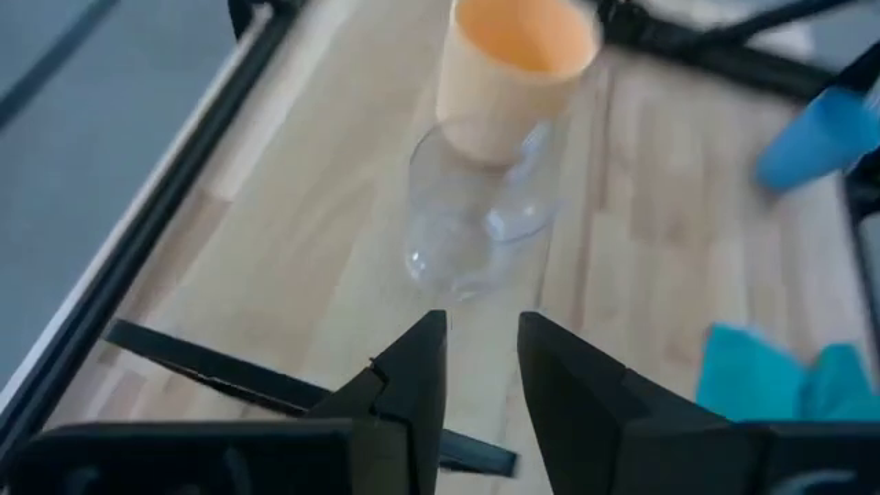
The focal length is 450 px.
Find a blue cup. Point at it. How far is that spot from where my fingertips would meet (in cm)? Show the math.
Where the fingertips would meet: pixel (485, 329), depth ≈ 11.0 cm
Blue cup: pixel (832, 132), depth ≈ 50.3 cm
Forward = object depth - fingertip depth = 50.3 - 11.0 = 39.3 cm
Right of the fingertips ≈ 43.4 cm
Down from the fingertips ≈ -15.5 cm
Straight-line distance = √(forward² + right² + down²) = √(39.3² + 43.4² + (-15.5)²) = 60.6 cm
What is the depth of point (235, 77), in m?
0.485
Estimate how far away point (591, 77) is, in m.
0.585
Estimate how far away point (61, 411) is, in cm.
34.0
